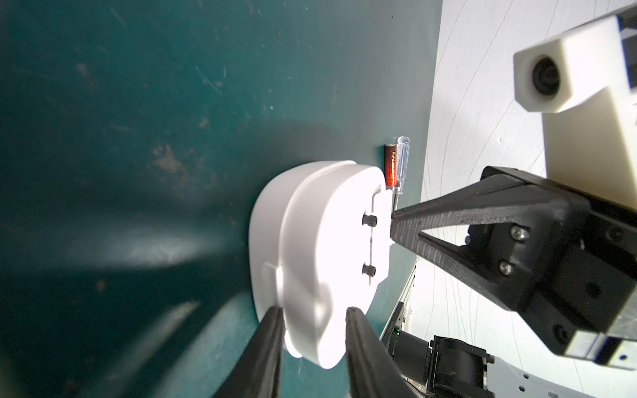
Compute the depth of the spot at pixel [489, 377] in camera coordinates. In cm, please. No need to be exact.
34 cm
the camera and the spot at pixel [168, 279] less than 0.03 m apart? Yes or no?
no
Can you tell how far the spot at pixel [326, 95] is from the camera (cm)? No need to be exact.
14 cm
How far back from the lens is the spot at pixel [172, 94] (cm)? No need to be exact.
7 cm
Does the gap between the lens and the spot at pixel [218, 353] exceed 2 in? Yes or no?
yes
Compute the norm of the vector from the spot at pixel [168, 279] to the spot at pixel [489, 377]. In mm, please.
462 mm
